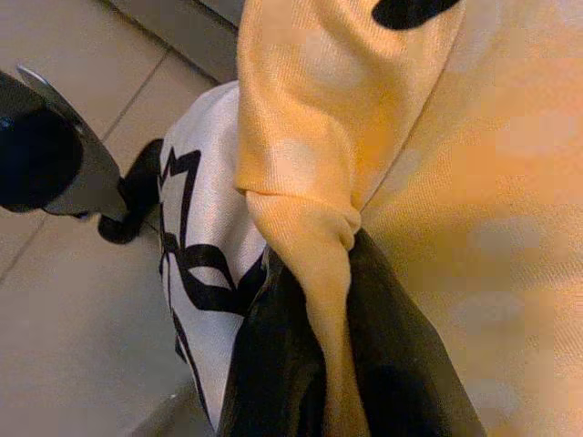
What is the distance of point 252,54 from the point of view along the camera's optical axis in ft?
0.22

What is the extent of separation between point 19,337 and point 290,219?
72.0cm

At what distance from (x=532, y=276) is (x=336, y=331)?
5.2 centimetres

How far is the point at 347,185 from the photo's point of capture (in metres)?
0.08

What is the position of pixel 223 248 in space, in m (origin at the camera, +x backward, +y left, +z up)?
(-0.107, 0.019, -0.009)

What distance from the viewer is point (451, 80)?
0.278ft

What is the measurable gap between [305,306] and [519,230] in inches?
2.15

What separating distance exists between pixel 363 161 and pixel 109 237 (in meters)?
0.56

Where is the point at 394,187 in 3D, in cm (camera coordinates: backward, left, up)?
(-9.0, -2.5, 0.7)

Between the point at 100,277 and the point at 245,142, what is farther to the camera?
the point at 100,277

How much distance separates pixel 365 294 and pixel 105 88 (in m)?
0.67

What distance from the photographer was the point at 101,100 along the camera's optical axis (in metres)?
0.61

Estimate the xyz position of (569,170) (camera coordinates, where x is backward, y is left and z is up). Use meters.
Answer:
(-0.081, -0.061, 0.010)

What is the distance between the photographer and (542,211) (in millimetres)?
82

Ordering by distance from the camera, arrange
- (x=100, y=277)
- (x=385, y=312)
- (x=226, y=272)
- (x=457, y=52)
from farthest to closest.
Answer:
(x=100, y=277)
(x=226, y=272)
(x=457, y=52)
(x=385, y=312)

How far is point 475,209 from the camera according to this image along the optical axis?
0.283 ft

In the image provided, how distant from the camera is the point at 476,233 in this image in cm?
8.7

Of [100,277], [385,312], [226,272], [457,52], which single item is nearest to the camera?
[385,312]

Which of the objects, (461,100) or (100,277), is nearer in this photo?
(461,100)

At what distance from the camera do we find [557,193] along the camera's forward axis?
81 mm

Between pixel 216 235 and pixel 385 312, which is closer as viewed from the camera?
pixel 385 312

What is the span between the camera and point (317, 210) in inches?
2.65

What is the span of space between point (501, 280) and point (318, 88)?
61 mm
